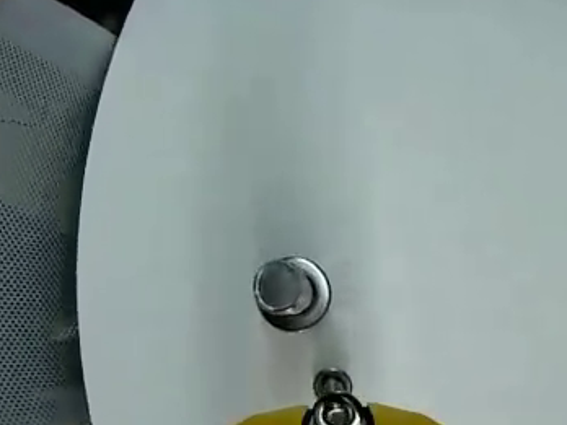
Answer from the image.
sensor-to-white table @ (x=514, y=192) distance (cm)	18
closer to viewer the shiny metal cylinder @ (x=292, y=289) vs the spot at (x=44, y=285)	shiny metal cylinder @ (x=292, y=289)
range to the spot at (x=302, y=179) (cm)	20
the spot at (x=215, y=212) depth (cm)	20
